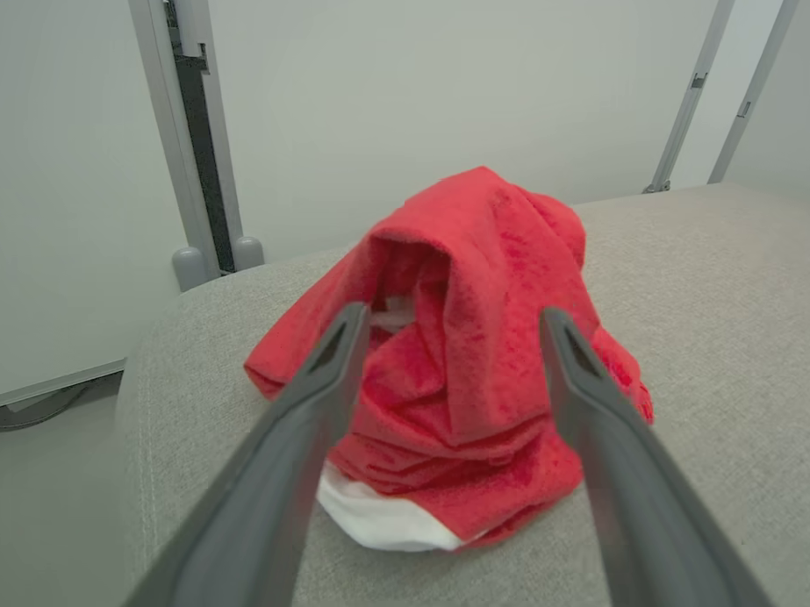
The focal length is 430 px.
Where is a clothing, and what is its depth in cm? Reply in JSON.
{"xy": [470, 378], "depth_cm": 14.3}
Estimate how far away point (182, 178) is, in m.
0.556
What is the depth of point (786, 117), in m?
0.892
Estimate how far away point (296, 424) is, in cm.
7.3
